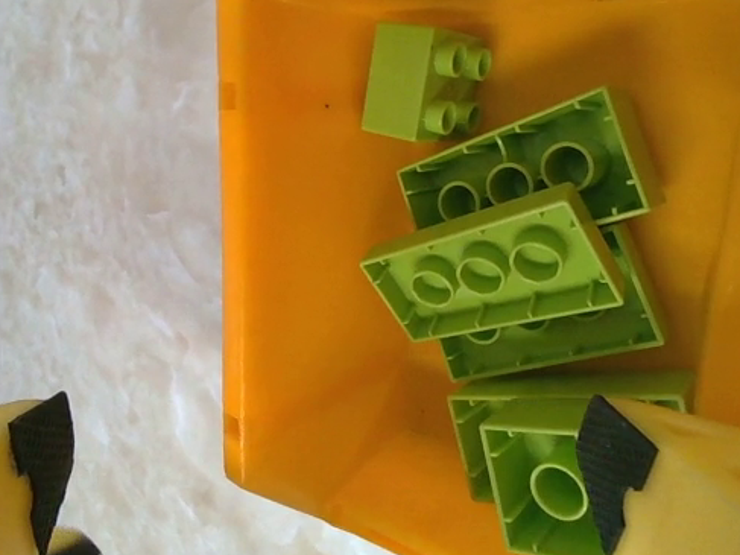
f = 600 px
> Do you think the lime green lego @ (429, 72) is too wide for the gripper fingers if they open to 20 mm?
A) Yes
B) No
A
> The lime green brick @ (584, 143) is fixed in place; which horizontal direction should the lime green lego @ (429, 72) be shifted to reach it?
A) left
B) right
B
